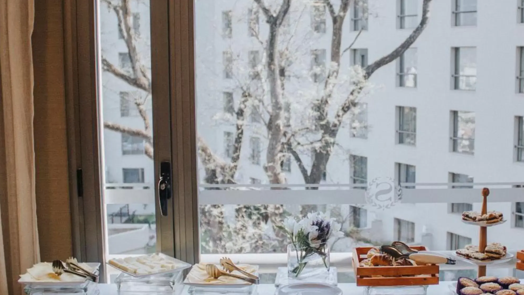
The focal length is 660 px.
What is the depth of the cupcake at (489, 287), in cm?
208.2
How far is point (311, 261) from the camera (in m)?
2.338
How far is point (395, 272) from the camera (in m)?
2.139
